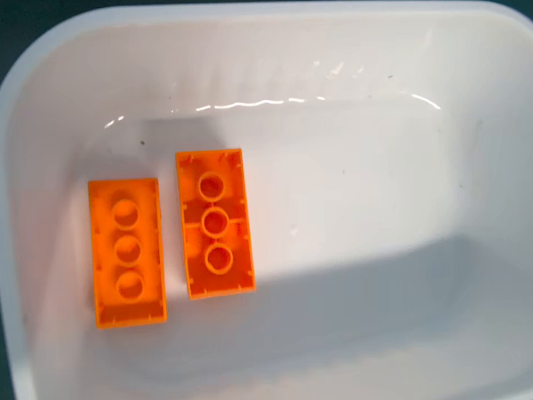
Question: Suppose the robot wants the wide white tub located at x=400, y=116 to leave its view as fast as possible. Should it rotate the camera left or right?
a: right
b: left
Answer: b

Question: Suppose a drawer is sized exactly for the orange brick located at x=125, y=201. Could the wide white tub located at x=400, y=116 go in it?
a: yes
b: no
Answer: b

Question: If the arm reached for the image centre instead of the orange brick located at x=125, y=201, which way would it need to shift to reach the orange brick located at x=125, y=201, right or left?
a: left
b: right
Answer: a

Question: After setting the jaws for the wide white tub located at x=400, y=116 and then reaching for the orange brick located at x=125, y=201, is the jaw gap too wide or too narrow?
a: too wide
b: too narrow
Answer: a

